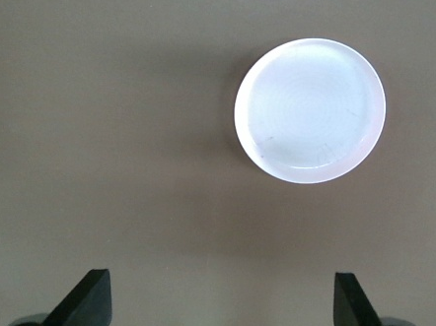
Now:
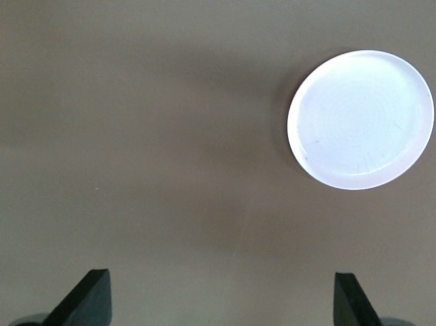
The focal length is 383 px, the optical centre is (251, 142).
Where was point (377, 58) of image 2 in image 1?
[318, 45]
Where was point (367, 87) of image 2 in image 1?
[312, 76]
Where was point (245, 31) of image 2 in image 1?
[179, 35]
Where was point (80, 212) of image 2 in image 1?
[50, 234]
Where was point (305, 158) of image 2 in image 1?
[261, 156]
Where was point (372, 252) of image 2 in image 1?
[348, 244]
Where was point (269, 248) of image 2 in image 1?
[243, 251]
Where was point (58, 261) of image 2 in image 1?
[38, 285]
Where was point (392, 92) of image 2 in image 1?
[339, 78]
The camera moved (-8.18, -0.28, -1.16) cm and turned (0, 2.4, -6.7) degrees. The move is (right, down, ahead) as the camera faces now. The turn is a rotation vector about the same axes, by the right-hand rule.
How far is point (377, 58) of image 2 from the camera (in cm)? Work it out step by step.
In image 1: (318, 45)
Lens distortion: small
Corrected for the turn = (318, 45) rotated by (0, -2.4, 6.7) degrees = (312, 53)
Parallax in x = 312 - 377 = -65 px
Pixels from centre = 312 - 251 = 61 px
Depth = (focal length * move right - pixels from centre * move ahead) / parallax = (383 * (-8.18) - 61 * (-1.16)) / (-65) = (-3132.94 - (-70.76)) / (-65) = -3062.18 / (-65) = 47.1 cm
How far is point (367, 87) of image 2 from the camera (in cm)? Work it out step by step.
In image 1: (312, 76)
Lens distortion: small
Corrected for the turn = (312, 76) rotated by (0, -2.4, 6.7) degrees = (303, 83)
Parallax in x = 303 - 367 = -64 px
Pixels from centre = 303 - 251 = 52 px
Depth = (focal length * move right - pixels from centre * move ahead) / parallax = (383 * (-8.18) - 52 * (-1.16)) / (-64) = (-3132.94 - (-60.32)) / (-64) = -3072.62 / (-64) = 48.0 cm
